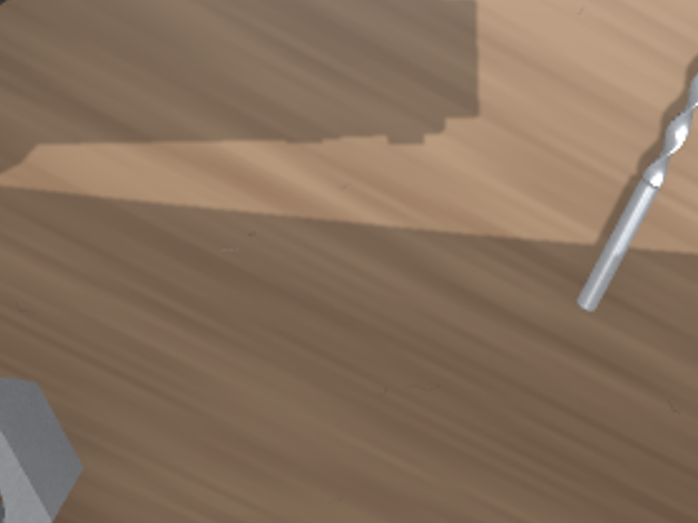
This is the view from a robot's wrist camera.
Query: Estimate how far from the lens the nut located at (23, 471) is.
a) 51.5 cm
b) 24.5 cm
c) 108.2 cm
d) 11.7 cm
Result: b
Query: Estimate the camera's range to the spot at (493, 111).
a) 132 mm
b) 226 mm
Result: b
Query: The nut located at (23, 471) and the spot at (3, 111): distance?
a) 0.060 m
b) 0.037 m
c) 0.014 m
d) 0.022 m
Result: a
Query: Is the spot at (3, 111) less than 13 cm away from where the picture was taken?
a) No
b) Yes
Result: a
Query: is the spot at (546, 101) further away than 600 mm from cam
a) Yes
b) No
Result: b
